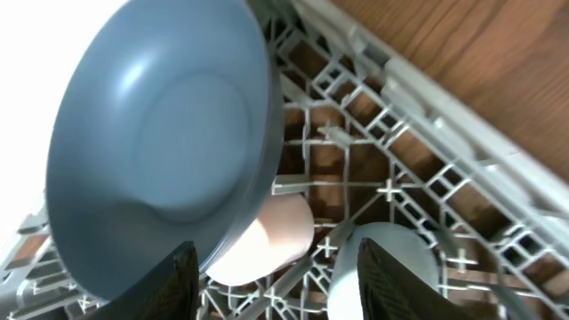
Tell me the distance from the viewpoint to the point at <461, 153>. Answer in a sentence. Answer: The z-distance from the camera to the point at <461, 153> is 182 mm.
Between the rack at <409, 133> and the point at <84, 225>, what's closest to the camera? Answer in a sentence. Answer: Between the rack at <409, 133> and the point at <84, 225>, the one closer to the camera is the point at <84, 225>.
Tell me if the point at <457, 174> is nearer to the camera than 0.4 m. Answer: yep
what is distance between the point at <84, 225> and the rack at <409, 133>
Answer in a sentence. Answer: Between the point at <84, 225> and the rack at <409, 133>, the distance is 266 mm.
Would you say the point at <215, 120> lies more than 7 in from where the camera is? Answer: yep
